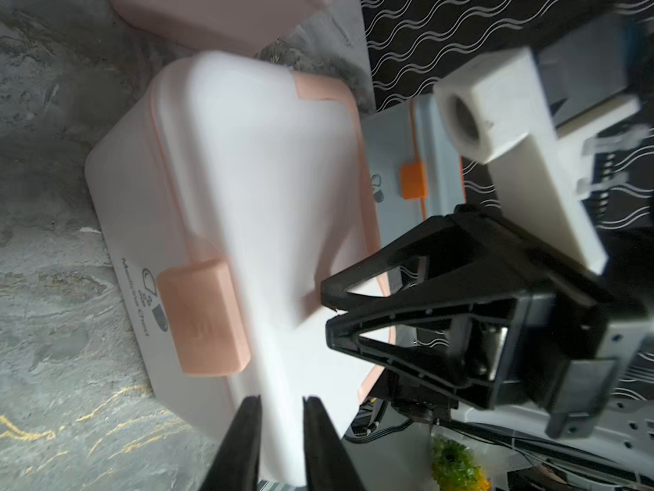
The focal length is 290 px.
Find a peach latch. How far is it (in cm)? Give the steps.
Position in the image: (205, 315)
Edge pixels: (189, 264), (221, 376)
Span in pixels = sqrt((221 - 189)^2 + (376 - 264)^2) = 116 px
Real span ≈ 5.2 cm
Depth = focal length * real span / span in pixels = 290 * 5.2 / 116 = 13.0 cm
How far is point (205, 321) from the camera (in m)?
0.14
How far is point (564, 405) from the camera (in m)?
0.12
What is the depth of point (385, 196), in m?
0.44
